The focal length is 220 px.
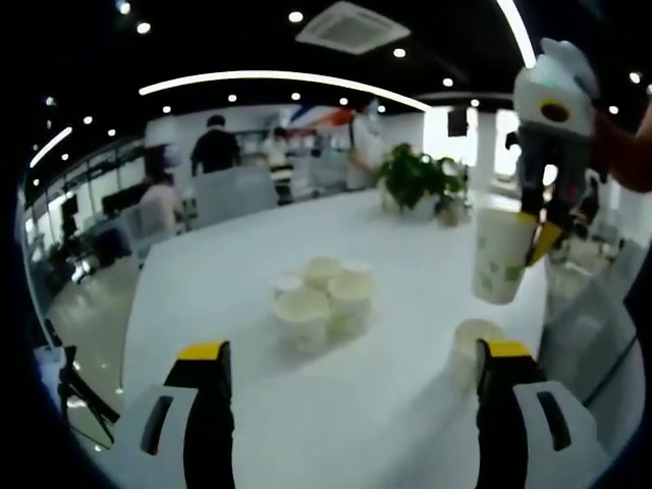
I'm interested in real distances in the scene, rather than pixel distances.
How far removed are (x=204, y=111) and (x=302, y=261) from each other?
4887 mm

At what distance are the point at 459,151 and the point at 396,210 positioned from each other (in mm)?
4975

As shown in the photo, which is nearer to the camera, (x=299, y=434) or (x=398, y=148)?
(x=299, y=434)

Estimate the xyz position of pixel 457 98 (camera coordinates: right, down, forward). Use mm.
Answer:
(2484, -3409, 3513)

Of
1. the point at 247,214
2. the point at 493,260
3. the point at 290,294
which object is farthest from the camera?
the point at 247,214

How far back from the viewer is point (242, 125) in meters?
3.842

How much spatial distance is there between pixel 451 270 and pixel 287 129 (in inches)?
204.88

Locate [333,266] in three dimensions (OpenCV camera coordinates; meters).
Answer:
(-0.023, 0.027, 0.372)

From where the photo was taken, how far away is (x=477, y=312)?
357 mm

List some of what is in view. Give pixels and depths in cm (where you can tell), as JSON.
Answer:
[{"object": "tabletop", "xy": [387, 266], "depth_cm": 53.3}, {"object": "potted green plant", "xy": [413, 175], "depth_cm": 74.1}, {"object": "ceiling vent", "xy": [351, 25]}]

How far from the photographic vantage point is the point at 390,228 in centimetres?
77.4

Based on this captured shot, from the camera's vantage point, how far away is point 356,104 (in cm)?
507.8

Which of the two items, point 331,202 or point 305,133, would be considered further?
point 305,133

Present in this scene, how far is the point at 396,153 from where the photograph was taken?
0.819m

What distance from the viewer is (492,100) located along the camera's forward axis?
10.775ft

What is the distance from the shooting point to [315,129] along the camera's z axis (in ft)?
15.783

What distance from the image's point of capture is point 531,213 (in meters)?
0.139

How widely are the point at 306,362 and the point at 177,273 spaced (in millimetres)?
502
